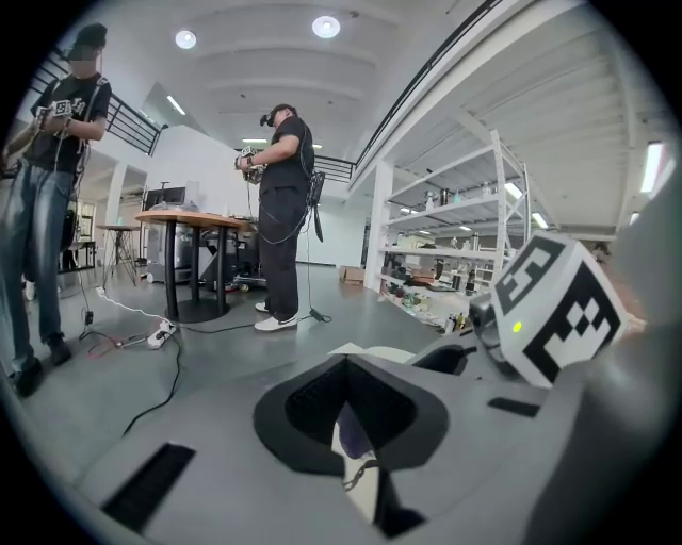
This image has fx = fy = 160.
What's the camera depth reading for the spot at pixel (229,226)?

1.07 metres

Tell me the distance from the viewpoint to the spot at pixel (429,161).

2.48 metres

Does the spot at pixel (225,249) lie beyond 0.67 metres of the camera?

yes

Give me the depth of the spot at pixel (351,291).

2.53 metres

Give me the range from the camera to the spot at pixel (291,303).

1.09 metres

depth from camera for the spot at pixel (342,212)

5.73 metres

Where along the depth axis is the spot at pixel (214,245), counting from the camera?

1.54 metres

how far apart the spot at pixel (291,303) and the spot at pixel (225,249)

0.73 metres

